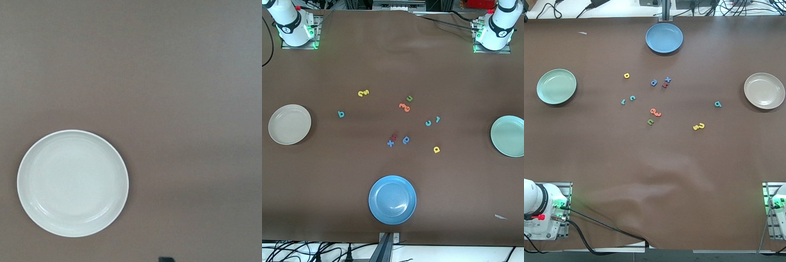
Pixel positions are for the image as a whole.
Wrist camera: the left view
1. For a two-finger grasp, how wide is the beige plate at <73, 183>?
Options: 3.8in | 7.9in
7.9in
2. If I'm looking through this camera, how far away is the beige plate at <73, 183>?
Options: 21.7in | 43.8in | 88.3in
21.7in
